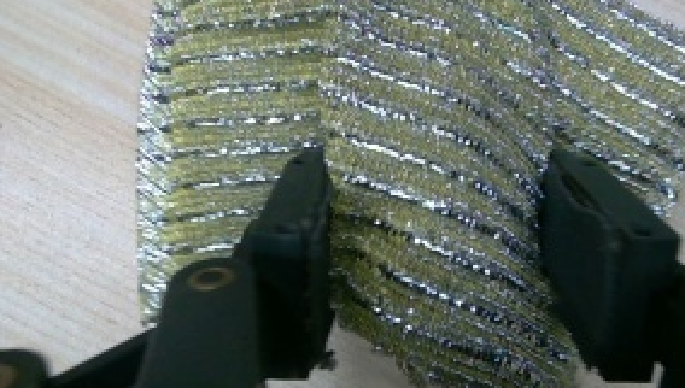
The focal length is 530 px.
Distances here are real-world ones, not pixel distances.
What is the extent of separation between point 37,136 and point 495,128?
0.105 m

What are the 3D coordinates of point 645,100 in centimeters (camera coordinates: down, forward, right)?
(-1.7, 9.0, 5.5)

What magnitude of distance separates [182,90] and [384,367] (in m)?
0.071

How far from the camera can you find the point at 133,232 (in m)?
0.124

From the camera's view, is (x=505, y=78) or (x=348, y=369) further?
(x=348, y=369)

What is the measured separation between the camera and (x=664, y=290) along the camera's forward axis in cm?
6.6

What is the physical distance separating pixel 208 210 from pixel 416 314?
0.041 metres

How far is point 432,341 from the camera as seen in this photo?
0.084 metres

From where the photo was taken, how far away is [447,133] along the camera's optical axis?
8.4 cm

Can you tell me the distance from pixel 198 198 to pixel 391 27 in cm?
4.6

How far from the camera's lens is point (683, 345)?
0.062m

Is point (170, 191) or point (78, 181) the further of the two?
point (78, 181)

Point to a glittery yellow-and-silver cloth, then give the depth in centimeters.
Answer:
[413,100], 8.5 centimeters

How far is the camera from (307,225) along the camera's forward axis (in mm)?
72

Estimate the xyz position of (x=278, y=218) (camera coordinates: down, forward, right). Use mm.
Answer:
(3, 73, -9)

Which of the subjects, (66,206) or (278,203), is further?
(66,206)

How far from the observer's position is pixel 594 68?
0.090 meters

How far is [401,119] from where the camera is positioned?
0.085 meters
